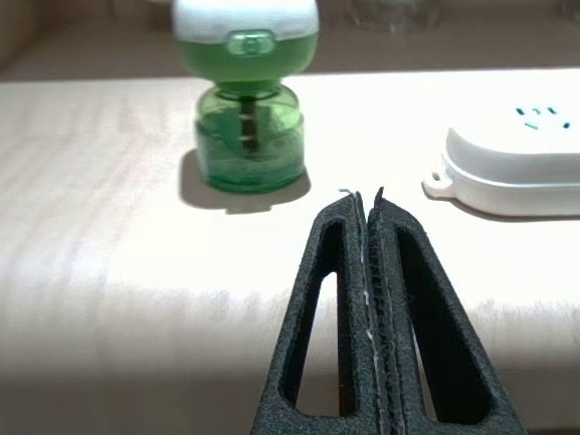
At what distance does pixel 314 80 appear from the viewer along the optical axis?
38.5 cm

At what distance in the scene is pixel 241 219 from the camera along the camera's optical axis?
0.256m

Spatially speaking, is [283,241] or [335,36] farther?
[335,36]

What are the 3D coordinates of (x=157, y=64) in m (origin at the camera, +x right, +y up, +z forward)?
(-0.084, 0.097, 0.421)

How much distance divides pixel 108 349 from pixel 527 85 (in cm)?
27.2

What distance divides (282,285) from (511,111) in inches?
4.48

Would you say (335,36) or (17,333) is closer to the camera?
(17,333)

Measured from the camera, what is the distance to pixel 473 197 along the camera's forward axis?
24.7 centimetres

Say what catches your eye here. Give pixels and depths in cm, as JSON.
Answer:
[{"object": "pale wooden bench", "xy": [65, 272], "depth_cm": 23.7}]

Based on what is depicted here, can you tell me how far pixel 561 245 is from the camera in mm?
232

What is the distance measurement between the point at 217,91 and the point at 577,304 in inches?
6.19

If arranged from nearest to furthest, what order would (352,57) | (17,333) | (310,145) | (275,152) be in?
(17,333) < (275,152) < (310,145) < (352,57)

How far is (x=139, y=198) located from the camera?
27.2 centimetres

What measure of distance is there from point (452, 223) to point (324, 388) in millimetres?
78

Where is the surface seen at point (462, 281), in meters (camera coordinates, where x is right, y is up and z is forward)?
(0.060, -0.023, 0.225)

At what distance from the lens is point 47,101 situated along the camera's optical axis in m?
0.369

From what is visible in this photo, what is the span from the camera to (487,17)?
49.6 cm

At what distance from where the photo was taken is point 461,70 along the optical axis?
0.394m
